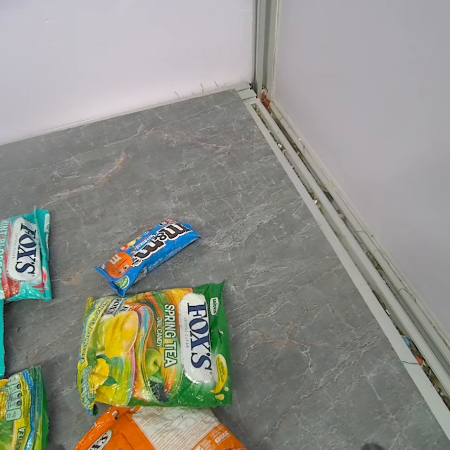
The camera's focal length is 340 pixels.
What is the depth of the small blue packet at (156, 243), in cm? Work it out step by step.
Real size ≈ 10.9 cm
Opposite edges: (108, 281), (184, 223)
Apparent size = √((184 - 108)² + (281 - 223)²) = 96 px
Depth = focal length × real size / apparent size = 340 × 10.9 / 96 = 38.6 cm
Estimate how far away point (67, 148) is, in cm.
55.3
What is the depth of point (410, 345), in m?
0.354
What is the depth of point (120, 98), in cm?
61.2
